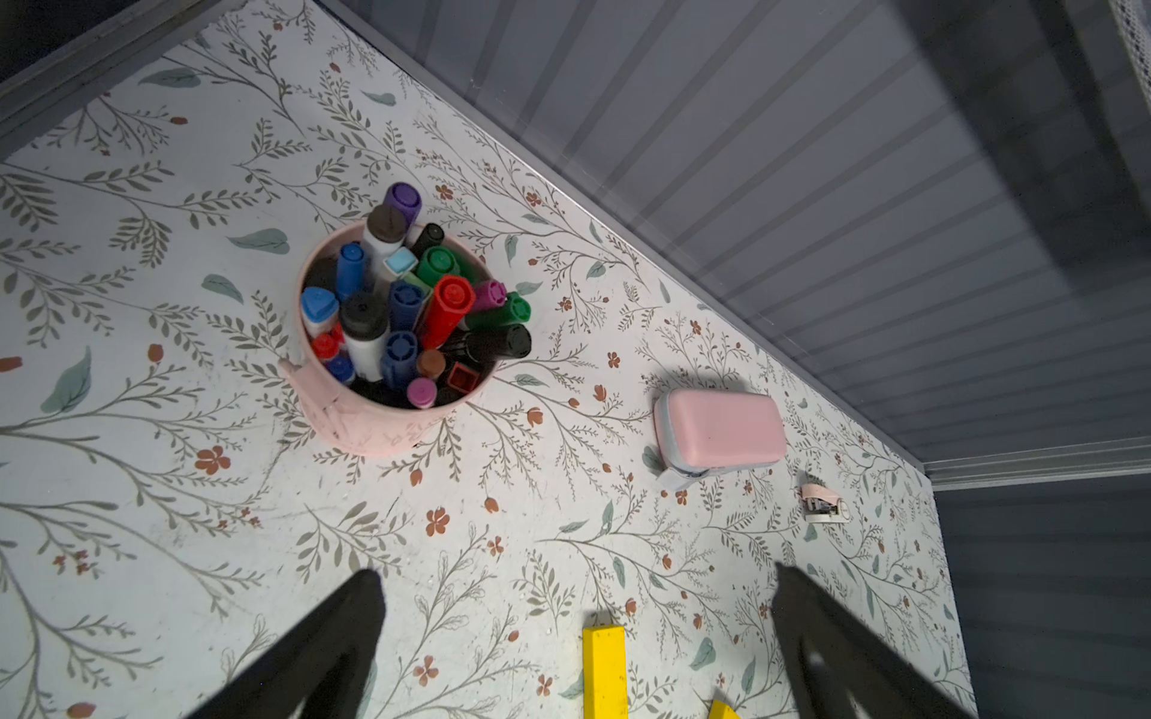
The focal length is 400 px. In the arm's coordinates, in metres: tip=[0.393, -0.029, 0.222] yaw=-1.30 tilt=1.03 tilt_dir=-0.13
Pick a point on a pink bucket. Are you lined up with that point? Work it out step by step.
Pink bucket: at (342, 405)
Going straight down, the gripper lands at: (397, 574)
Error right in the picture: about -0.053 m
Error up in the picture: about 0.063 m
Picture right, in the arm's axes = (cos(yaw), sin(yaw)) = (cos(-1.30), sin(-1.30)) = (0.267, -0.964)
Picture up, in the arm's axes = (-sin(yaw), cos(yaw)) = (0.964, 0.267)
Move = error right * picture right + error up * picture up = -0.053 * (0.267, -0.964) + 0.063 * (0.964, 0.267) = (0.047, 0.068) m
New position = tip + move = (0.393, -0.029) + (0.047, 0.068) = (0.440, 0.039) m
Distance to move = sqrt(0.047^2 + 0.068^2) = 0.083 m
Lined up (within 0.02 m)? 0.083 >= 0.02, so no
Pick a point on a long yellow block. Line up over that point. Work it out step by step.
Long yellow block: at (605, 662)
Going straight down, the gripper lands at: (397, 574)
Error right in the picture: about 0.146 m
Error up in the picture: about -0.054 m
Picture right, in the arm's axes = (cos(yaw), sin(yaw)) = (cos(-1.30), sin(-1.30)) = (0.267, -0.964)
Picture up, in the arm's axes = (-sin(yaw), cos(yaw)) = (0.964, 0.267)
Move = error right * picture right + error up * picture up = 0.146 * (0.267, -0.964) + (-0.054) * (0.964, 0.267) = (-0.013, -0.155) m
New position = tip + move = (0.393, -0.029) + (-0.013, -0.155) = (0.380, -0.184) m
Distance to move = sqrt((-0.013)^2 + (-0.155)^2) = 0.156 m
Already lined up (within 0.02 m)? 0.156 >= 0.02, so no
